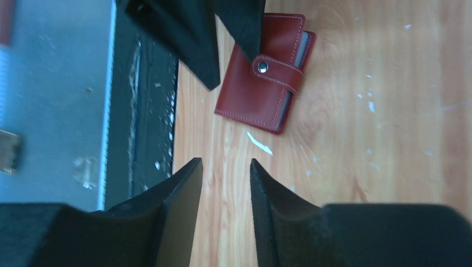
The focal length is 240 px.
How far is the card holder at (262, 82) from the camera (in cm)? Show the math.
Physical size ≈ 10.5 cm
Edges: (249, 125), (283, 13)
Apparent size = √((283 - 249)² + (125 - 13)²) = 117 px
Distance from the camera = focal length × physical size / apparent size = 240 × 10.5 / 117 = 21.5 cm
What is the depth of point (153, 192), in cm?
9.1
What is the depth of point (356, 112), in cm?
20.8
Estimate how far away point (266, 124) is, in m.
0.22
